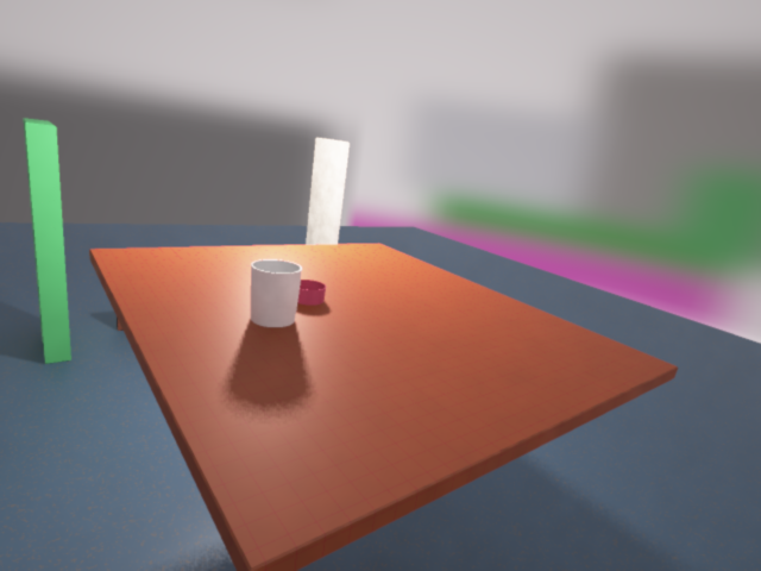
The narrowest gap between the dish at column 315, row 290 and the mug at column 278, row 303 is 3.8 centimeters.
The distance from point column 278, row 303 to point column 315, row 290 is 15.8 centimeters.
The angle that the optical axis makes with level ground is 17 deg.
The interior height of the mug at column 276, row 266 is 10.4 centimeters.
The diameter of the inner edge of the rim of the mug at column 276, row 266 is 9.0 centimeters.
